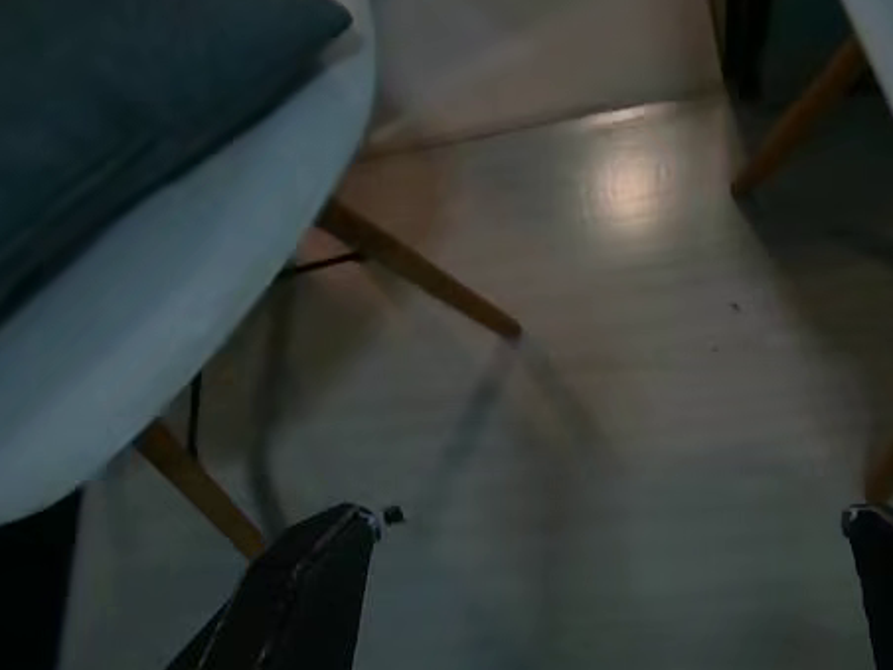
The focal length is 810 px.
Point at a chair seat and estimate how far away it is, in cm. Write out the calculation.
Pixel: (85, 364)
Edges: (111, 229), (228, 335)
Apparent size = sqrt((228 - 111)^2 + (335 - 229)^2) = 158 px
Real size ≈ 9.5 cm
Distance = focal length * real size / apparent size = 810 * 9.5 / 158 = 48.7 cm
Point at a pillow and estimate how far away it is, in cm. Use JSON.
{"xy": [72, 91], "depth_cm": 40.0}
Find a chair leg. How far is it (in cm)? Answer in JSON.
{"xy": [801, 111], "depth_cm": 71.0}
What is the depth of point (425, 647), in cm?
84.5
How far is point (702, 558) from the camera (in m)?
0.821
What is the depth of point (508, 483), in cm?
86.3
